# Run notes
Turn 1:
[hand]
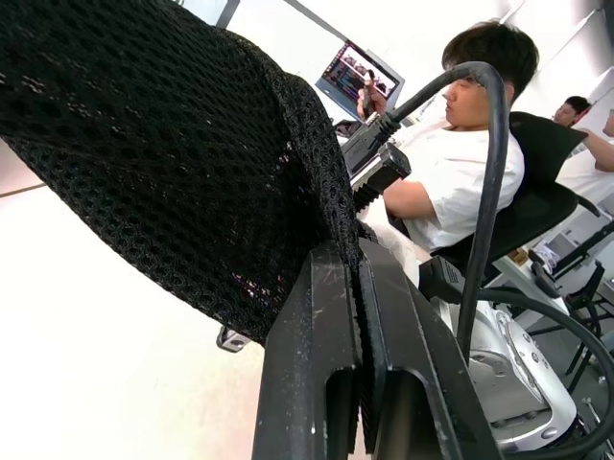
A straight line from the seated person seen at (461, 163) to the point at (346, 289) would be 0.912 m long.
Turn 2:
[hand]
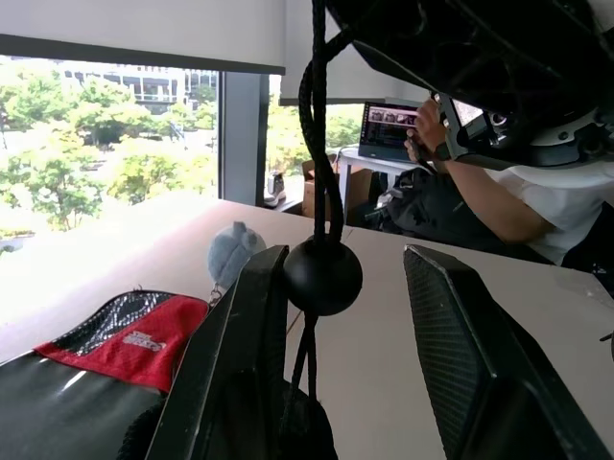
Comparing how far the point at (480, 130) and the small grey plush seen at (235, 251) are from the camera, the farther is the small grey plush seen at (235, 251).
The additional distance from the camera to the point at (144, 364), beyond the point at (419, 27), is 0.224 m.
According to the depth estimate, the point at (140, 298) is 0.368 m from the camera.
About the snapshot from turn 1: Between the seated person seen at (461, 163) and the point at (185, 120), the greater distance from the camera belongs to the seated person seen at (461, 163).
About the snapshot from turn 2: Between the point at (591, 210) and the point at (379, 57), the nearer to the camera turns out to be the point at (379, 57).
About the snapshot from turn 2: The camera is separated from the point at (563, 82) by 0.079 m.
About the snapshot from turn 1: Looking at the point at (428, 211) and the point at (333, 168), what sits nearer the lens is the point at (333, 168).
